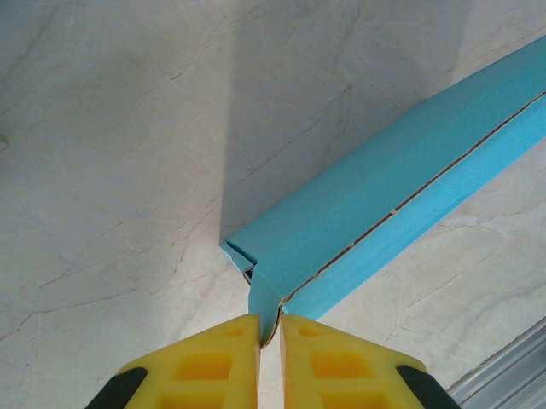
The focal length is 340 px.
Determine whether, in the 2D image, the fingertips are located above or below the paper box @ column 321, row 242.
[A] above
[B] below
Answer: B
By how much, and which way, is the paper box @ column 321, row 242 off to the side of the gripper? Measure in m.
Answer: 0.017 m right
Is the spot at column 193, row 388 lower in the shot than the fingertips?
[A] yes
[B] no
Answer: A
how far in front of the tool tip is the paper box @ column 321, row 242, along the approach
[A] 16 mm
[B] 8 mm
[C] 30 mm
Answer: C
